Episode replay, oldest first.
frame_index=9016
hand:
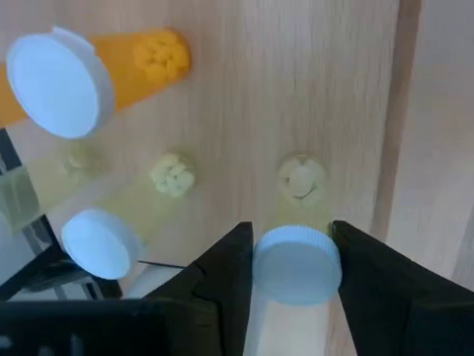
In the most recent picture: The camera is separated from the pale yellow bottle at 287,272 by 92 mm.
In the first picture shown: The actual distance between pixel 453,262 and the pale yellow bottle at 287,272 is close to 164 mm.
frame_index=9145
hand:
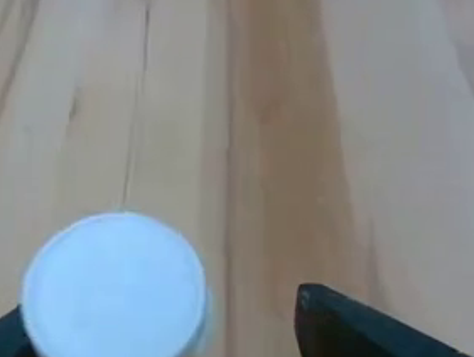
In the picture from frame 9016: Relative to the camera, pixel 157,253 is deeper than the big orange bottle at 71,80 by 115 mm.
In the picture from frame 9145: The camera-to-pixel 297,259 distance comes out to 152 mm.
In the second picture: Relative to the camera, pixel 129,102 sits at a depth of 185 mm.
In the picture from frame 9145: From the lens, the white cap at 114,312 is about 73 mm away.
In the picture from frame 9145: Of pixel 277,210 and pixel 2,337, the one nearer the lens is pixel 2,337.
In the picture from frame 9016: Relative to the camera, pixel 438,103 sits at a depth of 156 mm.
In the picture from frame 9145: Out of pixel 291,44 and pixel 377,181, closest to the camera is pixel 377,181.
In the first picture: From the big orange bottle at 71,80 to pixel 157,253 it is 136 mm.
